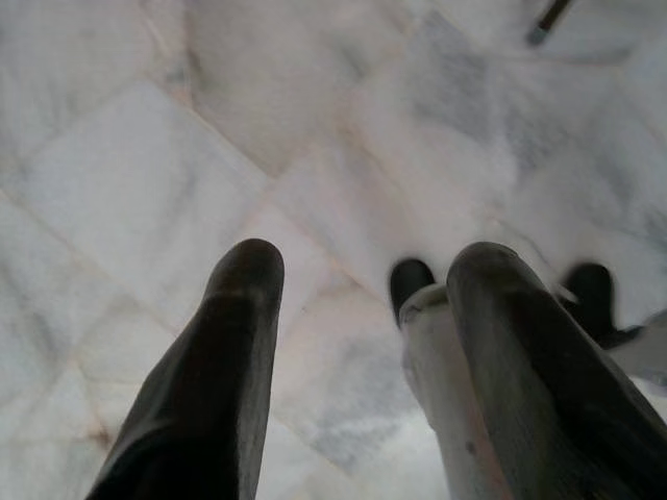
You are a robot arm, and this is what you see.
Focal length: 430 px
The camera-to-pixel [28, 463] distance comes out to 693 mm.
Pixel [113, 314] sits 662 mm from the camera.
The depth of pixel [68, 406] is 680 mm.
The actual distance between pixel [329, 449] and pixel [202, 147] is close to 498 mm.
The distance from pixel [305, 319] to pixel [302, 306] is 19 mm.
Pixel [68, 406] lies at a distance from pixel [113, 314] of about 175 mm.
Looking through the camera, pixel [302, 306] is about 635 mm away.
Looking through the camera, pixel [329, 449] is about 644 mm away.
